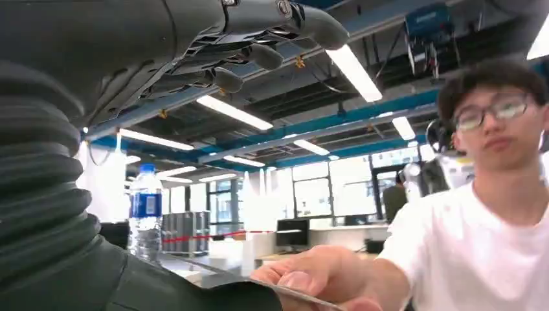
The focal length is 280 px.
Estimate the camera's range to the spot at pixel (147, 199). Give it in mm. The distance from the camera to the spot at pixel (147, 199) is 549 mm.
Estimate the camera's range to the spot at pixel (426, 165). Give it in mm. The distance from the camera to the spot at pixel (426, 165) is 1483 mm.
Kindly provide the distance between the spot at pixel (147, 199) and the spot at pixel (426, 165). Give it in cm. As the crow flies, the spot at pixel (147, 199) to the spot at pixel (426, 165) is 140.8 cm.
